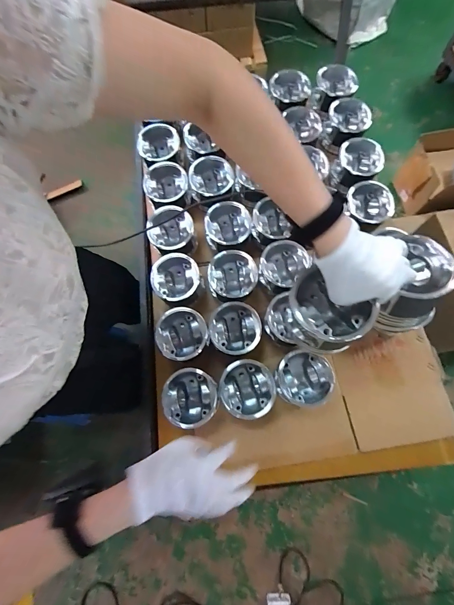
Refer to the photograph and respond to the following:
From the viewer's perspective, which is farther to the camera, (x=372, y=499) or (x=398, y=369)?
(x=372, y=499)

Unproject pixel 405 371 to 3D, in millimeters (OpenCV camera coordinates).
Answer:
(416, 161, 660)

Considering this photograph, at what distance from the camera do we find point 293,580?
1.151 metres

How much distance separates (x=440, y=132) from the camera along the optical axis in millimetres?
1424

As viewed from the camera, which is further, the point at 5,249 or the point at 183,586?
the point at 183,586

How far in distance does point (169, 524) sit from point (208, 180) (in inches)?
54.32

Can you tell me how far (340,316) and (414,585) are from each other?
146.8 centimetres

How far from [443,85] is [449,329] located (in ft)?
6.137

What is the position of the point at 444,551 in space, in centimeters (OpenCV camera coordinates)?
(90.8, 103.6, 118.1)

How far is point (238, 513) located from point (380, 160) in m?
1.506

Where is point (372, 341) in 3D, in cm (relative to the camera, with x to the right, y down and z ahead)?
(35.2, 9.4, 68.6)

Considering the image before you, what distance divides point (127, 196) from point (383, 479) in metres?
1.833

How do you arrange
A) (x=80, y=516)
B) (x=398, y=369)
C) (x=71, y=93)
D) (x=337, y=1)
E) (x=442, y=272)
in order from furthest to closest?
(x=337, y=1), (x=398, y=369), (x=442, y=272), (x=80, y=516), (x=71, y=93)

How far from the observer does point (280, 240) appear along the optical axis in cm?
65.6

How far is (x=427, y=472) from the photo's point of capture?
4.060 feet

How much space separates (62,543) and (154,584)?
122.7 centimetres

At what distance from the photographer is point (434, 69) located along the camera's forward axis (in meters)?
1.888

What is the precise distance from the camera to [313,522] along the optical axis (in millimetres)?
1284

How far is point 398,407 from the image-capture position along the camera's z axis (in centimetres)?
63.2

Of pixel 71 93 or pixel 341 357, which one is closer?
pixel 71 93

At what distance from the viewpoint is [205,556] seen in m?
1.242

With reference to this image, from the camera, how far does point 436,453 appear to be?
605mm

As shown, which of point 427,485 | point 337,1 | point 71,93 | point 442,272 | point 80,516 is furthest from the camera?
point 337,1
